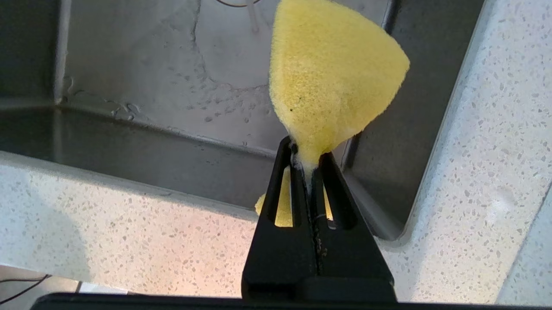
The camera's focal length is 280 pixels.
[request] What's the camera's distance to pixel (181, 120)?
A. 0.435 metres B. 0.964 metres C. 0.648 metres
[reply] A
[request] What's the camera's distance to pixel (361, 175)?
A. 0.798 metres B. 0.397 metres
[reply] B
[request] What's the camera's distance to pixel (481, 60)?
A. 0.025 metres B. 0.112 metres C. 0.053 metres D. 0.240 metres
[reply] D
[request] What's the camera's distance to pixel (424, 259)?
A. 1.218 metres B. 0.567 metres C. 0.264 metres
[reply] C
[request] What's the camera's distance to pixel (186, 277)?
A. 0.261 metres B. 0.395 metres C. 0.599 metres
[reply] A
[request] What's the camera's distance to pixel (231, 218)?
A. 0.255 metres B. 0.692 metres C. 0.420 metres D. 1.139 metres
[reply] A
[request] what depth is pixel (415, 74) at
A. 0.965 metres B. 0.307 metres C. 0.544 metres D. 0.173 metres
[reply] B
